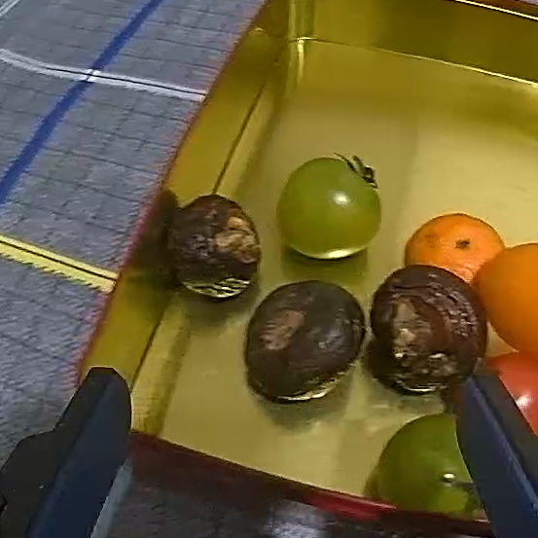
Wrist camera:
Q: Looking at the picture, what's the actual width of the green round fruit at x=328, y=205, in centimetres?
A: 3.6 cm
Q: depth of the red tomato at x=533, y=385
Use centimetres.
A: 16.5 cm
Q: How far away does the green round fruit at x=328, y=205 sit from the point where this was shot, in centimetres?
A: 20.6 cm
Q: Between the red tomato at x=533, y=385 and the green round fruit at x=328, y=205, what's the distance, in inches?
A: 3.6 in
